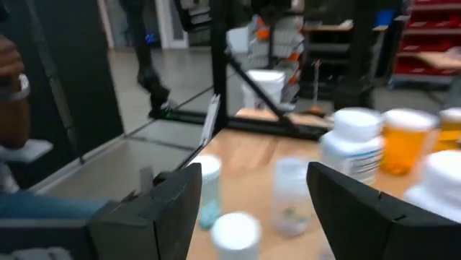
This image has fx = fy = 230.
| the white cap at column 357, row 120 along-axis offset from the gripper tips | 0.10m |
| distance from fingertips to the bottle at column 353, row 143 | 0.14m |
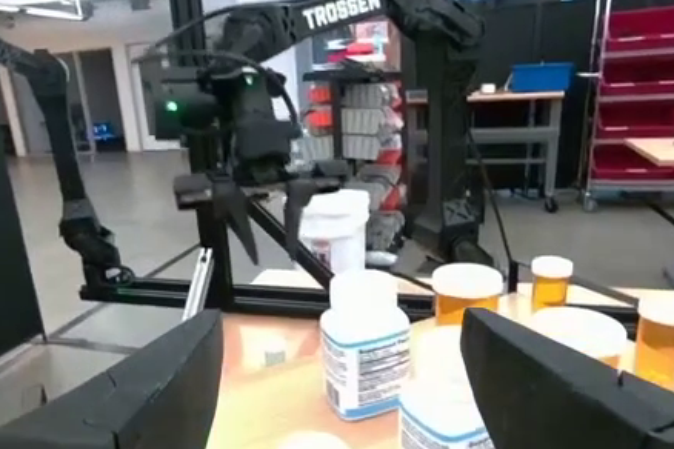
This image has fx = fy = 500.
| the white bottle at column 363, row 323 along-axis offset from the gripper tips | 0.15m |
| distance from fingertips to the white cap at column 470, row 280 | 0.24m |
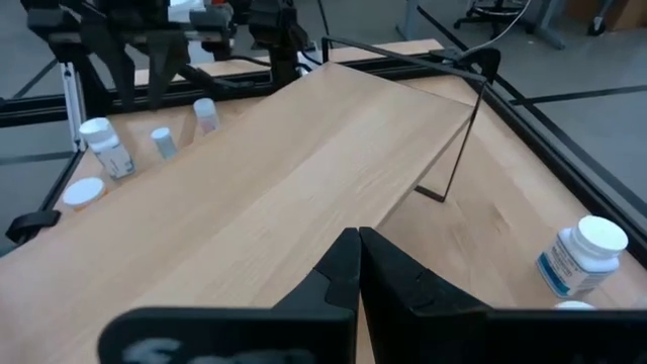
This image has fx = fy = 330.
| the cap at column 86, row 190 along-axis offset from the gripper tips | 0.27m |
